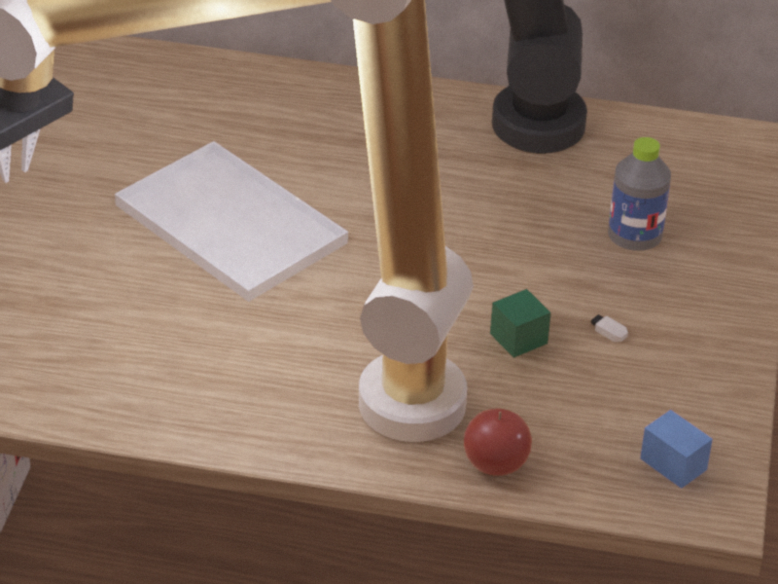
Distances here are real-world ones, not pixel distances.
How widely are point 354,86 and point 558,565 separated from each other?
3.092 feet

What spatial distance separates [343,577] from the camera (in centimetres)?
324.8

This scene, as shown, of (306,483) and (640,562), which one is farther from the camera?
(640,562)

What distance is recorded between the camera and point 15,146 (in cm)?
260.7

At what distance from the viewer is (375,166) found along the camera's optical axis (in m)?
2.044

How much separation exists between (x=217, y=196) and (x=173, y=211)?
0.060 meters

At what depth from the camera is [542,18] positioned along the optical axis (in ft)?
8.273

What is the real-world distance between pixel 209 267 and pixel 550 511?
0.526m

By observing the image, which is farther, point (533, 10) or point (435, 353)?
point (533, 10)

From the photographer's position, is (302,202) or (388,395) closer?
(388,395)

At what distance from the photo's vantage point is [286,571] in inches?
128.09

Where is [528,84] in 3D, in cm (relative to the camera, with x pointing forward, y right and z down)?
(256.6, 17.1, -25.5)

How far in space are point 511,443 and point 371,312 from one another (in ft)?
0.646

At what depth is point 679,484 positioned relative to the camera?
2189 millimetres

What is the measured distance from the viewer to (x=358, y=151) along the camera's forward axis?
2.619m

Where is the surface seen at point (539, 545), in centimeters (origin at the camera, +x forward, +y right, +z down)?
(331.0, 23.8, 40.1)

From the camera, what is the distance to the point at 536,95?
257.7 cm
